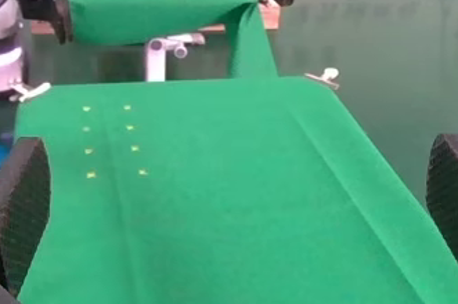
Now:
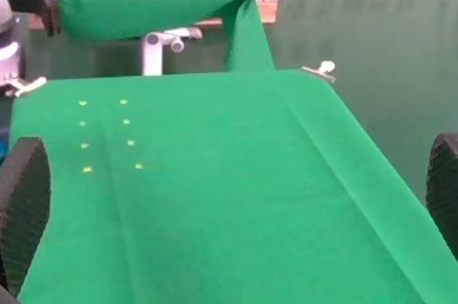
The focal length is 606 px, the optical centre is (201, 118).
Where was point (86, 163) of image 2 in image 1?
[90, 169]
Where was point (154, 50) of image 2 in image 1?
[157, 56]
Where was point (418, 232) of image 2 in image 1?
[422, 240]
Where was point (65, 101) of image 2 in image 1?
[69, 107]
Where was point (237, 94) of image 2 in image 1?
[240, 100]
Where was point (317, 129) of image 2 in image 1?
[320, 135]
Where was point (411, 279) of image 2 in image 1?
[415, 287]
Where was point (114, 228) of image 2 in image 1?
[117, 234]
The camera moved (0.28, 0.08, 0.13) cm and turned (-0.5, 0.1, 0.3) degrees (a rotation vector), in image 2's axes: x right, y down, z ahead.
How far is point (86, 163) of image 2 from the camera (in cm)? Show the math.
In image 1: (90, 169)
Lens distortion: small
With the camera's turn undone = (90, 169) rotated by (0.5, -0.1, -0.3) degrees = (89, 164)
Shift in x = 89 - 86 = 3 px, too small to triangulate
Depth ~ 76.1 cm
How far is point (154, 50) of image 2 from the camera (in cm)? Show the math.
In image 1: (157, 56)
Lens distortion: small
With the camera's turn undone = (157, 56) rotated by (0.5, -0.1, -0.3) degrees = (156, 51)
Shift in x = 156 - 154 = 2 px, too small to triangulate
Depth ~ 128.3 cm
